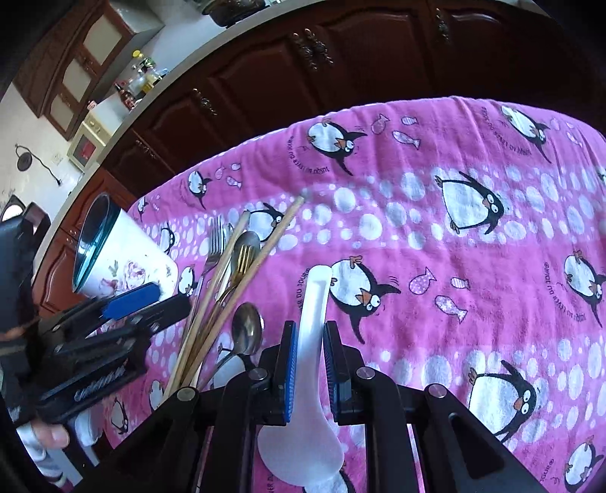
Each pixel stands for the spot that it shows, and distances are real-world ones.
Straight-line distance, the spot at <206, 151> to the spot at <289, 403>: 39.8 inches.
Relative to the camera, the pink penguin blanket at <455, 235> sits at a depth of 5.5 inches.
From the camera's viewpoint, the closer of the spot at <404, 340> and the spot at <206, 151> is the spot at <404, 340>.
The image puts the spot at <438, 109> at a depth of 5.5 inches.
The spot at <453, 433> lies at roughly 1.7 inches from the camera.
